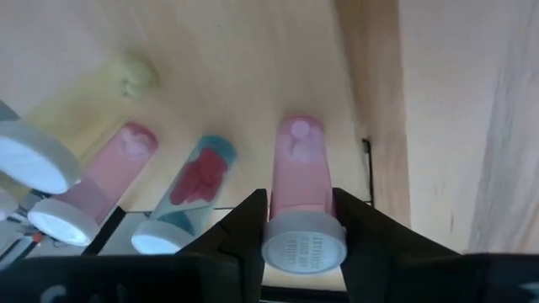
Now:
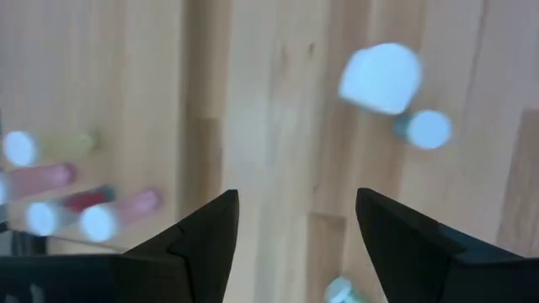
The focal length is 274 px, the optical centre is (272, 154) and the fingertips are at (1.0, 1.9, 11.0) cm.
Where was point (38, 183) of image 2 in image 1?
[118, 173]
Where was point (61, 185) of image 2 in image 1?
[143, 162]
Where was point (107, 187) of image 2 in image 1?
[213, 138]
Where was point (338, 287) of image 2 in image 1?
out of view
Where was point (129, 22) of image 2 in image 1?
out of view
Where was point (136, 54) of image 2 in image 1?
out of view
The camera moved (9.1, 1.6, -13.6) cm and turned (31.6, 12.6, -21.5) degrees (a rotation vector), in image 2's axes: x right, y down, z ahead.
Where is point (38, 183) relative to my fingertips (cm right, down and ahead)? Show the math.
In image 1: (118, 173)
Lens distortion: small
Without the rotation = (118, 173) rotated by (-31.6, -12.6, 21.5) degrees = (-38, 264)
Shift in y = 264 - 183 = 81 px
Pixels from centre = 264 - 154 = 110 px
Depth = (focal length * move down - pixels from centre * move ahead) / shift = (274 * 1.6 - 110 * (-13.6)) / 81 = (438.4 - (-1496)) / 81 = 1934.4 / 81 = 23.9 cm
Right of the camera ≈ -20.7 cm
Down from the camera ≈ 2.6 cm
From the fingertips = (right, down, depth) - fingertips = (-20.7, 2.6, 23.9) - (1.0, 1.9, 11.0) = (-21.7, 0.7, 12.9) cm
Between the fingers? no
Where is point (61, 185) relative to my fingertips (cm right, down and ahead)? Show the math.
In image 1: (143, 162)
Lens distortion: small
Without the rotation = (143, 162) rotated by (-31.6, -12.6, 21.5) degrees = (8, 262)
Shift in y = 262 - 185 = 77 px
Pixels from centre = 262 - 154 = 108 px
Depth = (focal length * move down - pixels from centre * move ahead) / shift = (274 * 1.6 - 108 * (-13.6)) / 77 = (438.4 - (-1468.8)) / 77 = 1907.2 / 77 = 24.8 cm
Right of the camera ≈ -19.4 cm
Down from the camera ≈ 2.9 cm
From the fingertips = (right, down, depth) - fingertips = (-19.4, 2.9, 24.8) - (1.0, 1.9, 11.0) = (-20.4, 1.0, 13.8) cm
Between the fingers? no
